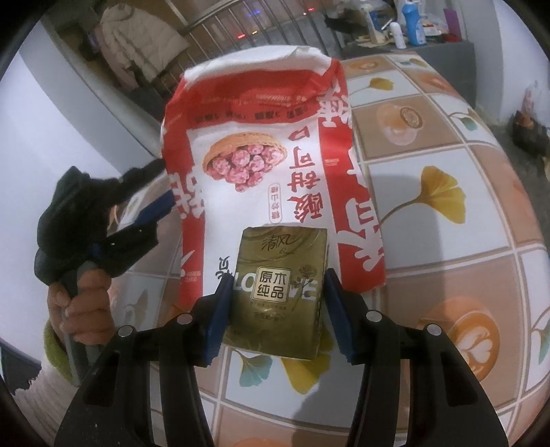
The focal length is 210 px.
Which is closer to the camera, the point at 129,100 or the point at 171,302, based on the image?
the point at 171,302

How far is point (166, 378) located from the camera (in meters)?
0.04

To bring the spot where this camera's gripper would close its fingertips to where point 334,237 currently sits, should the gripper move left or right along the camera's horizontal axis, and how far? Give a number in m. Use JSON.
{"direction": "right", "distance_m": 0.033}

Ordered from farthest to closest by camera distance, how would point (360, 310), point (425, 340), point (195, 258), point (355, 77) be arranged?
point (355, 77) > point (195, 258) > point (360, 310) > point (425, 340)

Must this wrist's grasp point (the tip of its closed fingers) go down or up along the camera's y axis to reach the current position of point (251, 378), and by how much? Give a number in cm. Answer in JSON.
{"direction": "down", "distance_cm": 5.2}

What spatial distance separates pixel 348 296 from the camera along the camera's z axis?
86 millimetres

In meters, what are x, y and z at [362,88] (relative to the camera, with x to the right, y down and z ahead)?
(0.106, -0.175, 0.207)

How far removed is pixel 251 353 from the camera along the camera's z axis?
4.27 inches

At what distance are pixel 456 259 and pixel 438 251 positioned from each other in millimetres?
13

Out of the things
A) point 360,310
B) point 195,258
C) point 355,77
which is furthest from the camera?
point 355,77

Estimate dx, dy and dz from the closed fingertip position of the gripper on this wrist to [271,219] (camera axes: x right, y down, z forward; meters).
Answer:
(-0.007, -0.042, 0.020)

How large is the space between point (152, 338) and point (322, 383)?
8.3 cm

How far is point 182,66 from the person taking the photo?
5.016ft

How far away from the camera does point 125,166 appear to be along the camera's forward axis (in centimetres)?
96.3

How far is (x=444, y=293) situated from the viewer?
7.9cm

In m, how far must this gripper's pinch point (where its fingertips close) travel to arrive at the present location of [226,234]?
0.06

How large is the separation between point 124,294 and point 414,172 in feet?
1.07

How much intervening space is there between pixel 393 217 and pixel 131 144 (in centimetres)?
143.2

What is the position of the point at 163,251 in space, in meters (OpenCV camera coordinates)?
(-0.127, 0.027, 0.205)

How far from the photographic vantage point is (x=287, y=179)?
15.7cm

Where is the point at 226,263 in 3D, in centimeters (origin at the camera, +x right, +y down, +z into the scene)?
(-3.8, 2.6, 14.9)

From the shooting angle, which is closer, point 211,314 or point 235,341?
point 211,314

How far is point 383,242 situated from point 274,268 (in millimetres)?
64

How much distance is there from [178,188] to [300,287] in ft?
0.42

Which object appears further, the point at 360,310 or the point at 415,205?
the point at 415,205

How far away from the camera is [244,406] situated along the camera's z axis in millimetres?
90

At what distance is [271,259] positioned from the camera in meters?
0.11
